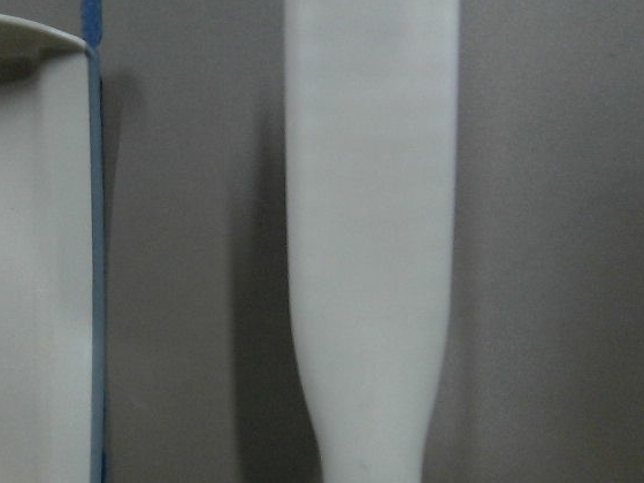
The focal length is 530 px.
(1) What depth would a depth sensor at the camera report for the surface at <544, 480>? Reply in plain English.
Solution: Looking through the camera, the surface at <544, 480> is about 24.1 centimetres away.
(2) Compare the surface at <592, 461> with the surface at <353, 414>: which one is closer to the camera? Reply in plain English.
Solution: Between the surface at <592, 461> and the surface at <353, 414>, the one more in the foreground is the surface at <353, 414>.
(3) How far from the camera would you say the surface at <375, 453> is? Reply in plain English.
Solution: The surface at <375, 453> has a depth from the camera of 12.0 centimetres.
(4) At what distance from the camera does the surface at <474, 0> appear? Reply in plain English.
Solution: The depth of the surface at <474, 0> is 23.7 centimetres.
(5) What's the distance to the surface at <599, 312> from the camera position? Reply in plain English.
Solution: The distance between the lens and the surface at <599, 312> is 23.9 centimetres.
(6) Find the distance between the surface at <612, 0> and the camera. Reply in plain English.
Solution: The photo places the surface at <612, 0> at a depth of 23.4 centimetres.
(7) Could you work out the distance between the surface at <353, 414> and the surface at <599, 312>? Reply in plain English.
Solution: The surface at <599, 312> lies at a distance from the surface at <353, 414> of about 16.7 centimetres.
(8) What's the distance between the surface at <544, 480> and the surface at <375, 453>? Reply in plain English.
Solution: The estimated distance from the surface at <375, 453> to the surface at <544, 480> is 16.2 centimetres.
